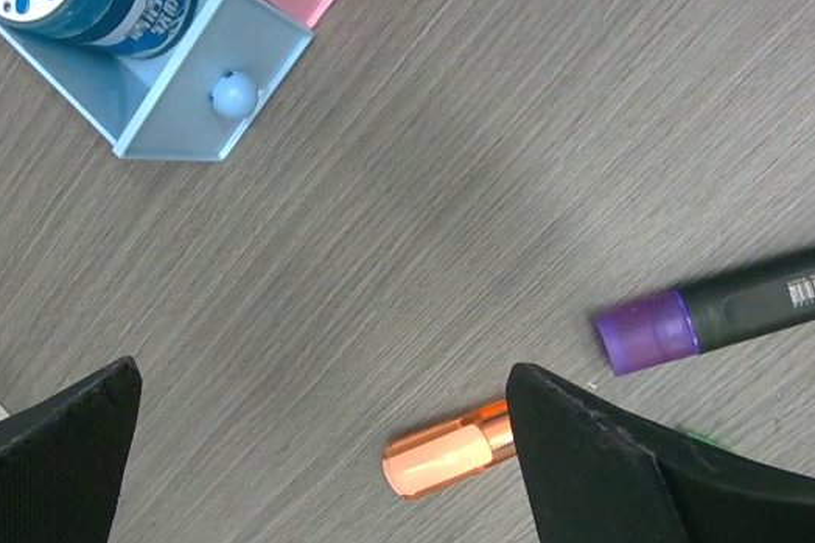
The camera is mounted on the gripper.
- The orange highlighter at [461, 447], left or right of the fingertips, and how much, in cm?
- 5.5 cm to the right
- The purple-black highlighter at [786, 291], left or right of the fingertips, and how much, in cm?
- 16.7 cm to the right
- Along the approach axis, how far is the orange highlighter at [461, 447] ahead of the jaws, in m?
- 0.038 m
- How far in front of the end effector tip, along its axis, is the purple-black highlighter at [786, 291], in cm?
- 6.2 cm
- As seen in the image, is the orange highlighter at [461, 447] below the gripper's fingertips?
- yes
